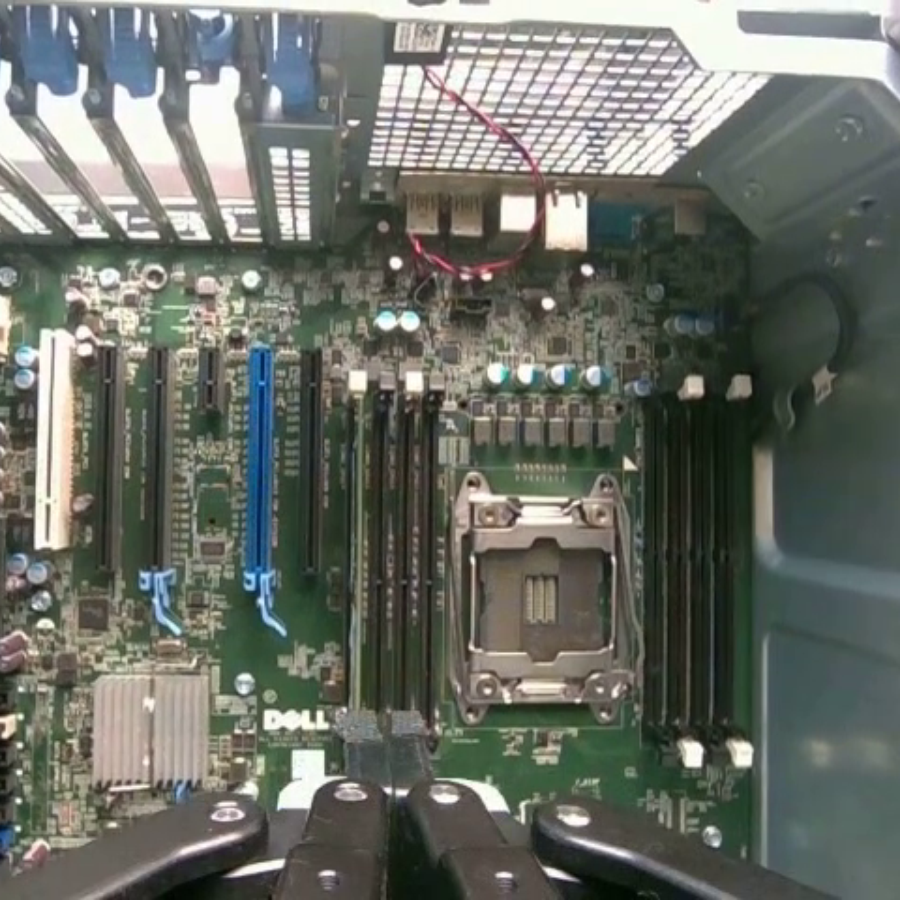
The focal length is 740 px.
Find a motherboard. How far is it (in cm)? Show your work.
Position in the image: (312, 488)
Edges: (8, 537), (749, 533)
Apparent span = sqrt((749 - 8)^2 + (537 - 533)^2) = 741 px
Actual span: about 30.8 cm
Distance = focal length * actual span / apparent span = 740 * 30.8 / 741 = 30.8 cm
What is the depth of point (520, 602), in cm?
30.5
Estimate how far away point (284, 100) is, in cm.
19.8
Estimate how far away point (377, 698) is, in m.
0.300
